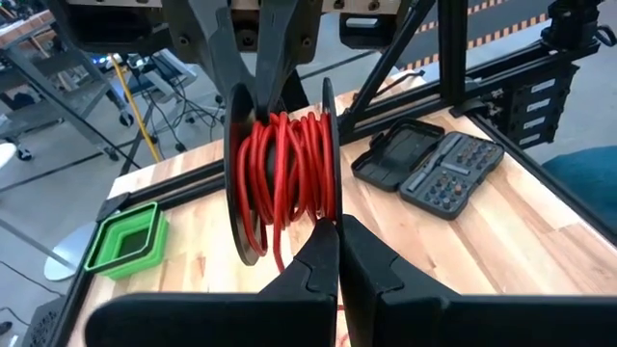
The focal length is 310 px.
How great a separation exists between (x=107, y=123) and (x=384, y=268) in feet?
11.368

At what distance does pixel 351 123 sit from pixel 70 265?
194.7 centimetres

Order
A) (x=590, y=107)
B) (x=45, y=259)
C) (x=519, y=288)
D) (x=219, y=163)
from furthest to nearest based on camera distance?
(x=45, y=259)
(x=590, y=107)
(x=219, y=163)
(x=519, y=288)

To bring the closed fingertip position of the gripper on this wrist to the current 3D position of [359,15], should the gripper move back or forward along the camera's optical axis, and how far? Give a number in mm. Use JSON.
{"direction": "forward", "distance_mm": 63}

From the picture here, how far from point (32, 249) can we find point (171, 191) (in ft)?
6.668

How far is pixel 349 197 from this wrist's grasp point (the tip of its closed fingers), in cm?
41.6

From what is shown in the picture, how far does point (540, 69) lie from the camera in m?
0.592

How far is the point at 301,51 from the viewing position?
0.163 metres

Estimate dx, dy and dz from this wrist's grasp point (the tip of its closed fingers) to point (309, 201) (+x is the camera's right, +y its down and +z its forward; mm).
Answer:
(-11, -10, 3)

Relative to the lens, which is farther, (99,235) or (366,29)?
(99,235)

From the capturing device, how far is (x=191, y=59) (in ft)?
0.511

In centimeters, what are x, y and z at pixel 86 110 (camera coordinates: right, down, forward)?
(-170.9, -50.3, 234.8)

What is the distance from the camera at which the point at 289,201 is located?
0.112 m

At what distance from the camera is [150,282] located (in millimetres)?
514

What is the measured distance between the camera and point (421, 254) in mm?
414

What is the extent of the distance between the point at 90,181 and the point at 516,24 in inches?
131.71

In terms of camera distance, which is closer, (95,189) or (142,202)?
(142,202)

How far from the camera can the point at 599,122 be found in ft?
4.826

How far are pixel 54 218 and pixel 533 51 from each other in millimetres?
2790

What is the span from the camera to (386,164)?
0.538m

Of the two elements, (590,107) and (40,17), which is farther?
(40,17)

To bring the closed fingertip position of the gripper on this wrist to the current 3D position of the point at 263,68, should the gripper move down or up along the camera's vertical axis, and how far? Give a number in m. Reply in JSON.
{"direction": "up", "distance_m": 0.063}

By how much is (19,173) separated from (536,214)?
383.8cm

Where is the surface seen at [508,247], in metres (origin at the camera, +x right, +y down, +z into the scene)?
(0.247, 0.089, 0.388)

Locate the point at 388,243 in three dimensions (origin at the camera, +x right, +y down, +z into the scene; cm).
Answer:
(11.0, 9.4, 44.0)

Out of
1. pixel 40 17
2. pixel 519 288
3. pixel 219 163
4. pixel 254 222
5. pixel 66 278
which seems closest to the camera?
pixel 254 222

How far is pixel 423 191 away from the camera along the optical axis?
464 mm
